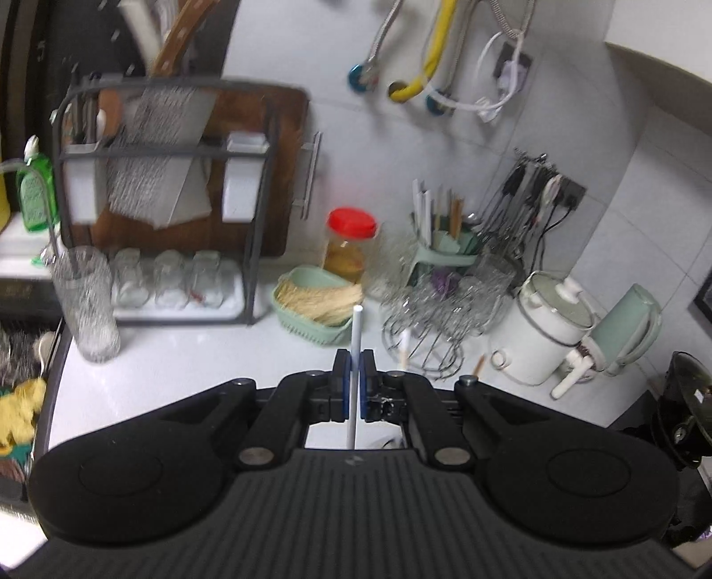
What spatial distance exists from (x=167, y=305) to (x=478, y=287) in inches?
21.83

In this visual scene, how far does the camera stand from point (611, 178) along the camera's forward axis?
0.850m

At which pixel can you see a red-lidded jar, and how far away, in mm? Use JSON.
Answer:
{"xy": [349, 245], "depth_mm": 603}

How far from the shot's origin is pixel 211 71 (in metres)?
0.416

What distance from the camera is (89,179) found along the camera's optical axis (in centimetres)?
30.4

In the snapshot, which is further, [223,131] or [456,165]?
[456,165]

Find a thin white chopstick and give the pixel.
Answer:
[355,352]

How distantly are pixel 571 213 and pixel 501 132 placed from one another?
458 mm

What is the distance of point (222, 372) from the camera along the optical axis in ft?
1.502

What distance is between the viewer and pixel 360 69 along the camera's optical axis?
0.474m

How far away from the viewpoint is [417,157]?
24.77 inches

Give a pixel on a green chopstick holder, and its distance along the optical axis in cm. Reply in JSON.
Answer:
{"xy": [445, 254], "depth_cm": 65.5}

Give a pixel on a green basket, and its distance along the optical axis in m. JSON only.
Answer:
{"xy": [316, 312], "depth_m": 0.542}

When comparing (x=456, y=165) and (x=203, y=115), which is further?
(x=456, y=165)

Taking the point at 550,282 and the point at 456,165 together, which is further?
the point at 456,165

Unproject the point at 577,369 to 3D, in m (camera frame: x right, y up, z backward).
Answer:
(0.431, -0.172, -0.532)

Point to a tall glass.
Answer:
(89,303)

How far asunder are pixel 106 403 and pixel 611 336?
109.5 cm

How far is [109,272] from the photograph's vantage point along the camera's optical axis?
0.424 metres

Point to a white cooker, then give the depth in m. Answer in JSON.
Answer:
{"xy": [548, 325], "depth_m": 0.533}

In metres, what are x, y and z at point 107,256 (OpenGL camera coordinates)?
(-0.419, 0.042, -0.450)

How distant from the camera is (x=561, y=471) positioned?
49 mm

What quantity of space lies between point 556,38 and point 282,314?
2.738 feet
